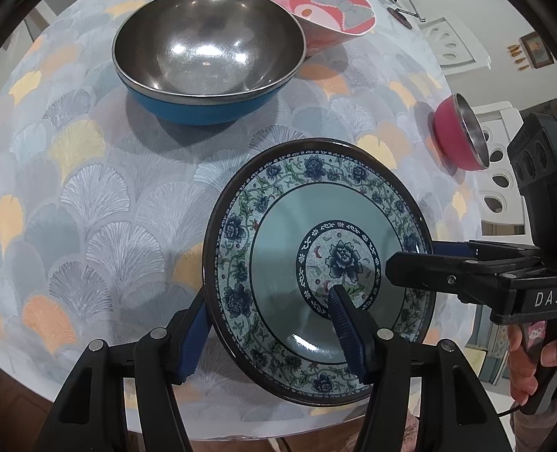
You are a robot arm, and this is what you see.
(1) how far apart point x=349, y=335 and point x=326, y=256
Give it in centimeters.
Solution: 6.5 centimeters
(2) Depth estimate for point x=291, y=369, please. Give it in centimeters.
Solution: 10.8 centimeters
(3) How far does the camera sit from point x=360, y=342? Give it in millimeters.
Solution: 71 millimeters
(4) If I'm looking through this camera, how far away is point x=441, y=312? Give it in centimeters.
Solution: 22.9 centimeters
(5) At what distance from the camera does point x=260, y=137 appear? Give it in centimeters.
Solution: 16.1 centimeters
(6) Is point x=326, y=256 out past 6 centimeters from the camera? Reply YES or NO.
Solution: YES
